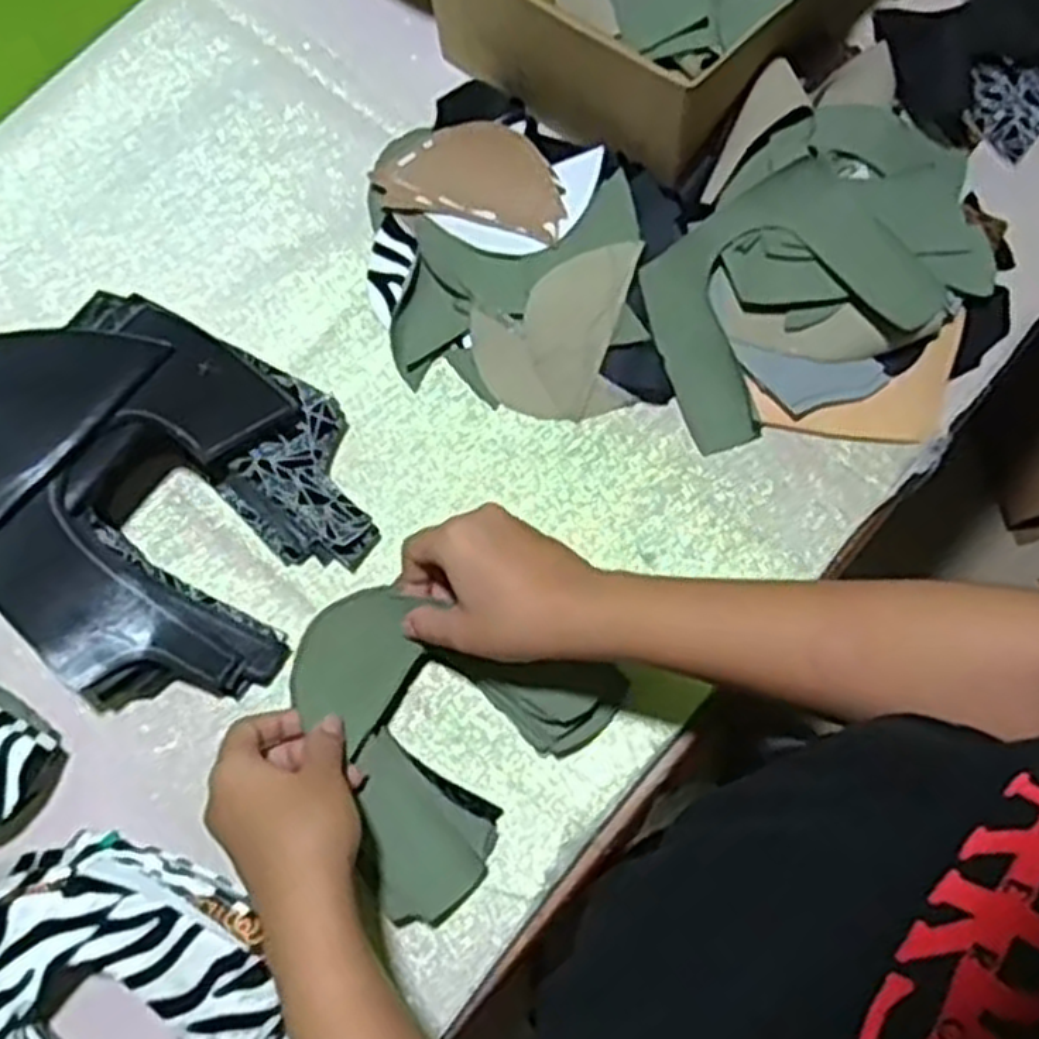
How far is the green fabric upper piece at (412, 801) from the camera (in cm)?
54.6
